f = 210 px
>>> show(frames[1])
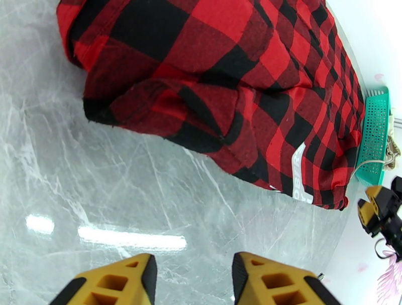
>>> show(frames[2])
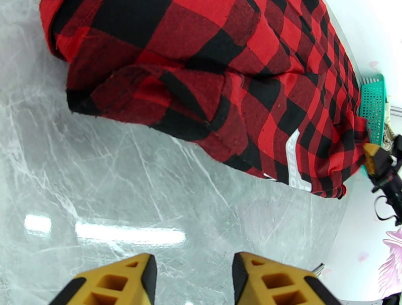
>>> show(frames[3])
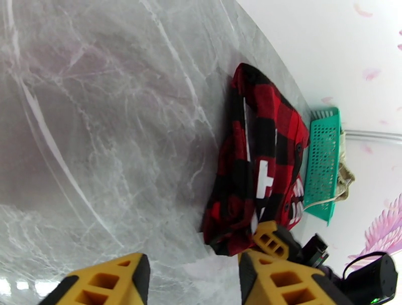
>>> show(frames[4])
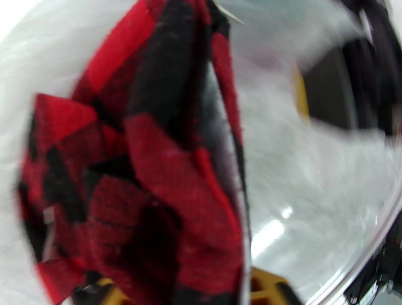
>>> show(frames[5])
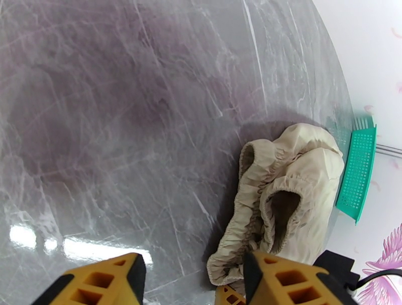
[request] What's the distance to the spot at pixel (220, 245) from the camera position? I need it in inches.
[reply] It's 7.2 inches away.
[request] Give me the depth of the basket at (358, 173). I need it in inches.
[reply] I'd say 20.9 inches.
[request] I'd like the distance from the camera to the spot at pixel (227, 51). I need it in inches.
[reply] The depth is 6.3 inches.
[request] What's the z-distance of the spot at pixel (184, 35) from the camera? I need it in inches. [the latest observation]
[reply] About 5.2 inches from the camera.
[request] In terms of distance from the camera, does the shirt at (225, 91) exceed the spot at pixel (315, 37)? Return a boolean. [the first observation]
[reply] false
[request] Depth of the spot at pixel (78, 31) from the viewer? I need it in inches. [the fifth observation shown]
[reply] Maybe 3.5 inches.
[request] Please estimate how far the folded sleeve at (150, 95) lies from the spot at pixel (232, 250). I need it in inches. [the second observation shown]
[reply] The distance is about 8.4 inches.
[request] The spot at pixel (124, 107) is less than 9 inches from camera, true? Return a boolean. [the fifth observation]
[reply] true
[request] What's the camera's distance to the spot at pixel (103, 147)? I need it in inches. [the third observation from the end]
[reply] 5.0 inches.
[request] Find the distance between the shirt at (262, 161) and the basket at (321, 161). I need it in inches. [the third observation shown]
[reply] I'd say 17.9 inches.
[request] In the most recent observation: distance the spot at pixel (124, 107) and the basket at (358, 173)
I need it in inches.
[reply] I'd say 28.2 inches.
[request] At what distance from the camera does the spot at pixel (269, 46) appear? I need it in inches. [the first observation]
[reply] Close to 6.1 inches.
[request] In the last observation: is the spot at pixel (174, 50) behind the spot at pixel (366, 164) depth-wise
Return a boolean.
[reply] false
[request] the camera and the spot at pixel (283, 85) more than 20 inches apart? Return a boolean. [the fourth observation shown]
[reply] false
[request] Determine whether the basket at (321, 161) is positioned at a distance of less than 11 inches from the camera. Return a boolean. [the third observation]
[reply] false
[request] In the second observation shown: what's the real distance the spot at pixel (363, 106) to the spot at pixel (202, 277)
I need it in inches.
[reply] About 27.1 inches, straight-line.
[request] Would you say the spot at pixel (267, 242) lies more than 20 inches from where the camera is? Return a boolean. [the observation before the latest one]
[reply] false
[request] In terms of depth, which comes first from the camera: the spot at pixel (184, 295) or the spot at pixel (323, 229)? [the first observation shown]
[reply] The spot at pixel (184, 295) is the nearer one.
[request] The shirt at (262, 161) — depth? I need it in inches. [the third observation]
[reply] The shirt at (262, 161) sits about 7.8 inches away.
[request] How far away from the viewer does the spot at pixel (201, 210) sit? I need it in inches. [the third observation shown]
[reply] Depth: 8.1 inches.
